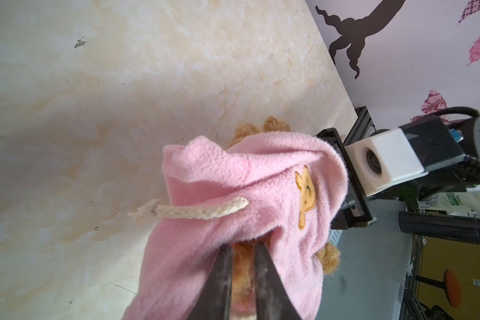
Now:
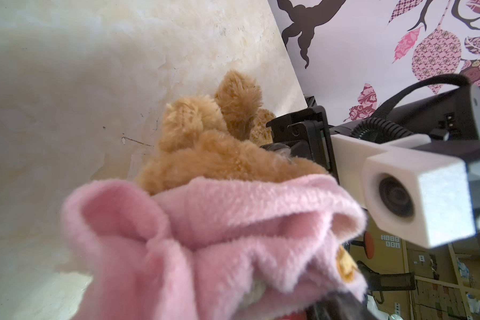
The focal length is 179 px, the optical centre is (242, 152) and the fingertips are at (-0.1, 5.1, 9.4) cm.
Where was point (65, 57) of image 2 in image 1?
[163, 93]
